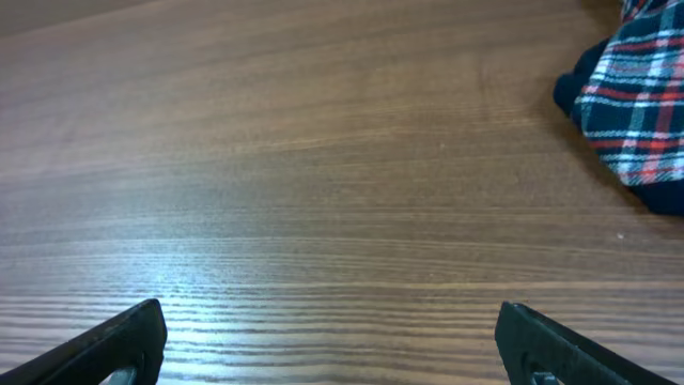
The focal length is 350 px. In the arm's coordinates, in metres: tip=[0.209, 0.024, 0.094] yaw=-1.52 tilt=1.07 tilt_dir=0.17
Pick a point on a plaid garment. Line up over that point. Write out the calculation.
Plaid garment: pixel (627, 108)
Where the gripper would land: (380, 379)
Error right in the image ~ 0.164 m
Error up in the image ~ 0.140 m
Image right, in the arm's axes = (cos(yaw), sin(yaw)) = (cos(-1.52), sin(-1.52)) = (0.051, -0.999)
Image up, in the arm's axes = (-sin(yaw), cos(yaw)) = (0.999, 0.051)
Move = error right * image right + error up * image up = 0.164 * (0.051, -0.999) + 0.140 * (0.999, 0.051) = (0.148, -0.157) m
Goal = tip + move = (0.209, 0.024) + (0.148, -0.157) = (0.357, -0.133) m
Distance to move = sqrt(0.148**2 + (-0.157)**2) = 0.216 m
Lined up already (within 0.02 m)? 0.216 >= 0.02, so no
